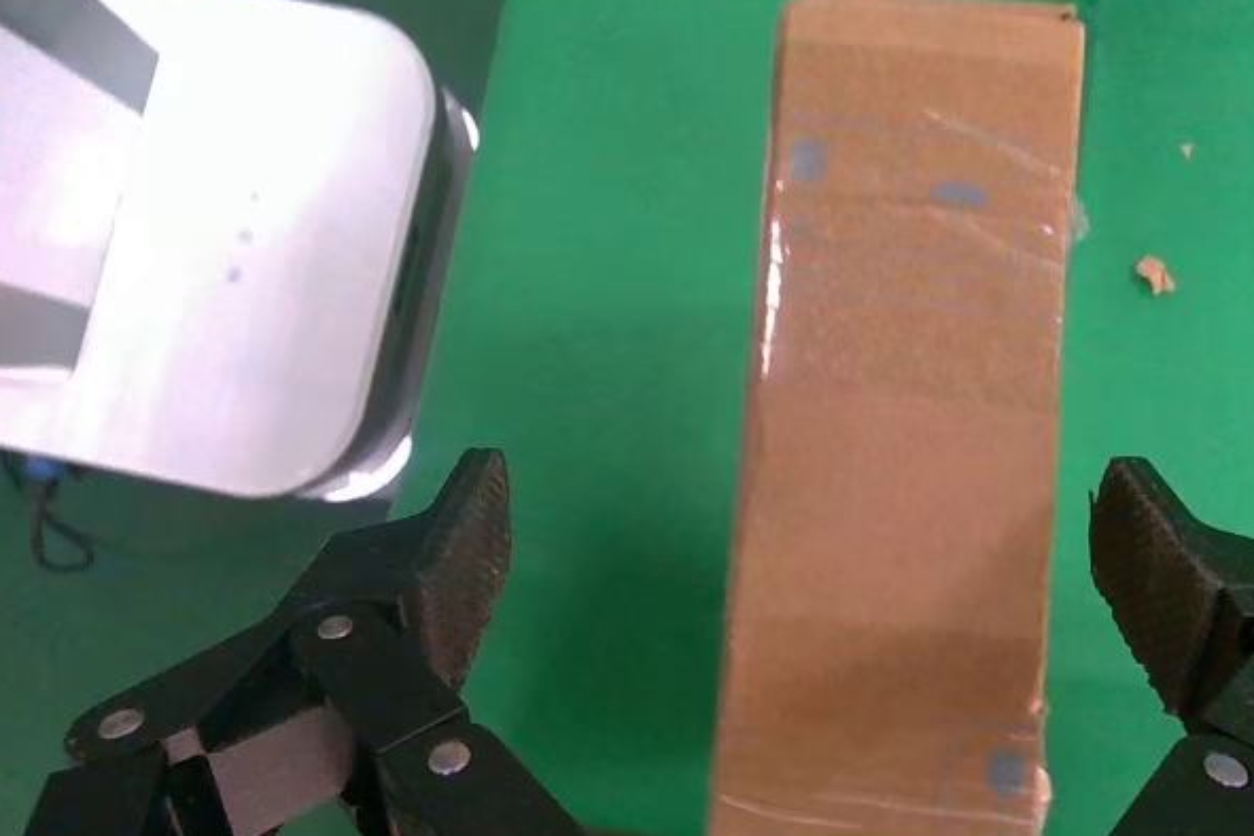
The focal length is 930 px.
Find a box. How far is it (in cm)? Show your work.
Pixel: (877, 758)
Edges: (745, 423), (1056, 444)
Size in pixels = sqrt((1056 - 745)^2 + (444 - 423)^2) = 312 px
Physical size: about 4.8 cm
Depth = focal length * physical size / size in pixels = 930 * 4.8 / 312 = 14.3 cm
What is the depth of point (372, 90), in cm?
76.1
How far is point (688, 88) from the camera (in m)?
0.424
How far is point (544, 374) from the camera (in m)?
0.415
